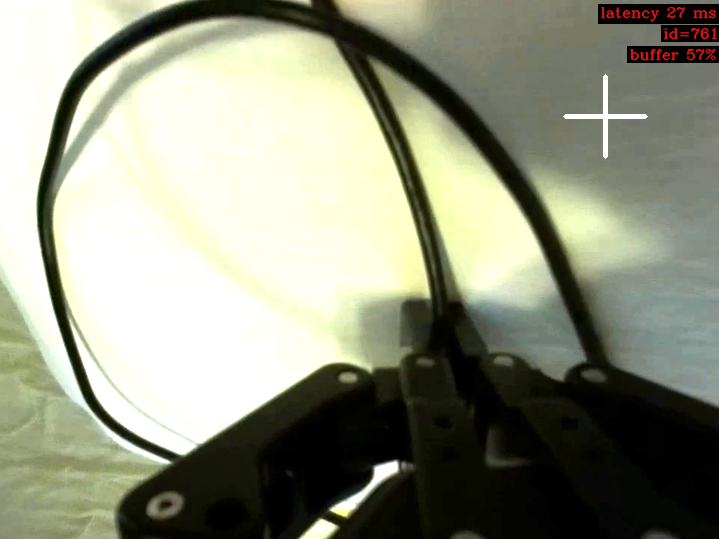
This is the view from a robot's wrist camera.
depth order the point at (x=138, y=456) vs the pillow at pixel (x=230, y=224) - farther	point at (x=138, y=456)
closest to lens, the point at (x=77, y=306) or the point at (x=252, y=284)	point at (x=252, y=284)
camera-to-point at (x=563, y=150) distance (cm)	13
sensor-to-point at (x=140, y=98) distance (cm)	17
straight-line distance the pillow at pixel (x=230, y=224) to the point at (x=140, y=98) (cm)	5
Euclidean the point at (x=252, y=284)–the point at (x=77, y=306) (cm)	11
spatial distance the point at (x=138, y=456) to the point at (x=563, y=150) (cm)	67
